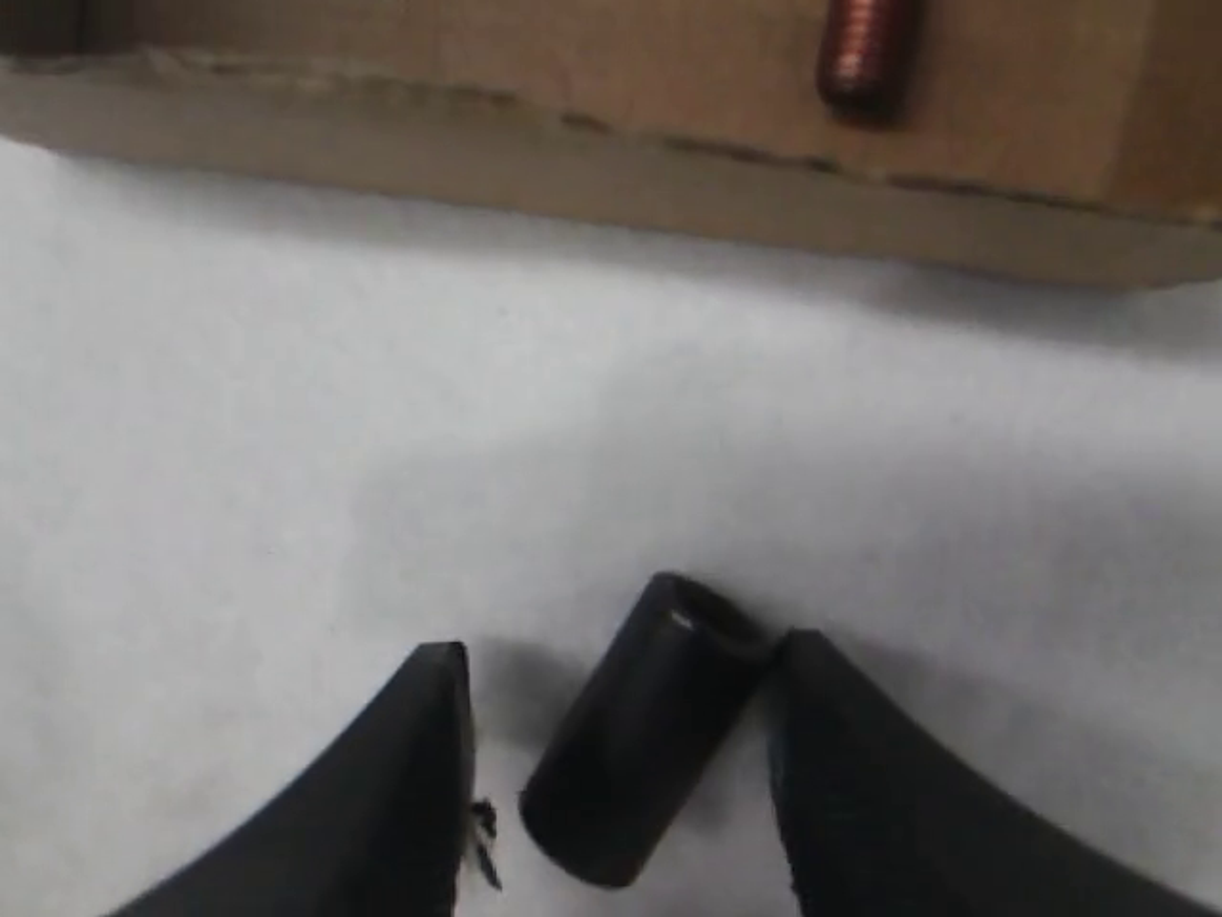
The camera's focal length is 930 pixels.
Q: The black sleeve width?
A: 17 mm
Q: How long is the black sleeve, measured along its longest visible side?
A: 38 mm
